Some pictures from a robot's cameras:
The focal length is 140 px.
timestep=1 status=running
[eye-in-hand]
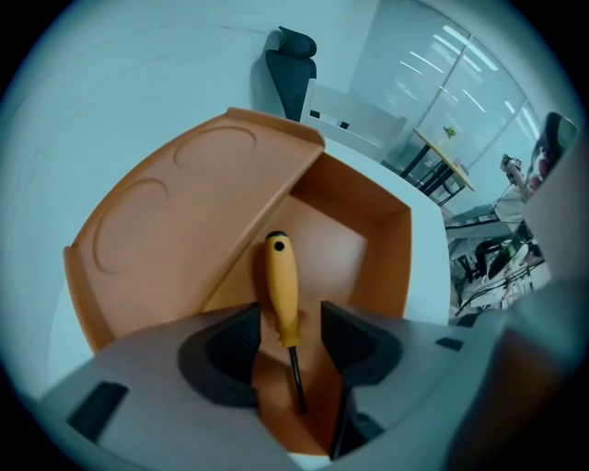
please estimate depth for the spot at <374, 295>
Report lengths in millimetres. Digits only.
126
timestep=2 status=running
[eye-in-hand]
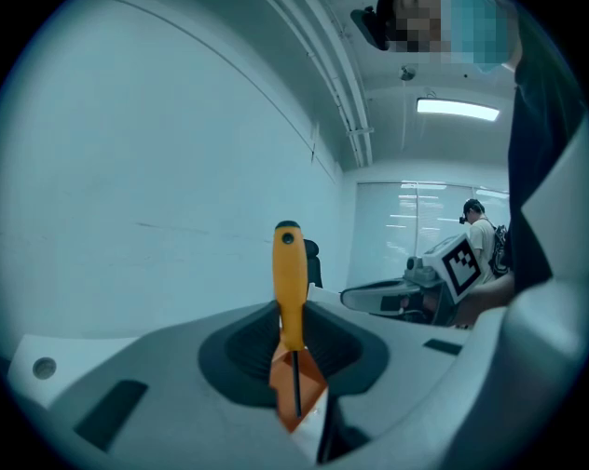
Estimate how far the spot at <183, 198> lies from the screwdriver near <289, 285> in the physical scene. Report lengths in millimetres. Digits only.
650
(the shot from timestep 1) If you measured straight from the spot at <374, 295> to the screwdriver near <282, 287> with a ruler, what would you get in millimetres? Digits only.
98
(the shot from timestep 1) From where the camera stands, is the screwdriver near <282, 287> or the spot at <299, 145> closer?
screwdriver near <282, 287>
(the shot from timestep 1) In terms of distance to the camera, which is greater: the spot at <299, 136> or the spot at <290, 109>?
spot at <290, 109>
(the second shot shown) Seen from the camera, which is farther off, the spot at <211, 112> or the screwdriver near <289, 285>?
spot at <211, 112>
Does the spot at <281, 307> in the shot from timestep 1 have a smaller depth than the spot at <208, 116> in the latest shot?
Yes
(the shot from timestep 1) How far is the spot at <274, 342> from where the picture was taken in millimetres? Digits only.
105
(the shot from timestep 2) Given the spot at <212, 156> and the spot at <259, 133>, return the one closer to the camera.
spot at <212, 156>
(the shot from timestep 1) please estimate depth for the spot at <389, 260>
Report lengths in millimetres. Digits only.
130
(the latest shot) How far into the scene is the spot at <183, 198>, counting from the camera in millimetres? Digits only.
503
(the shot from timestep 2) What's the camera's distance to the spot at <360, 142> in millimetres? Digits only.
1889
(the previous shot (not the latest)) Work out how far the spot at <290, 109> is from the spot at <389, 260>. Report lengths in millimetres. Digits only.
875
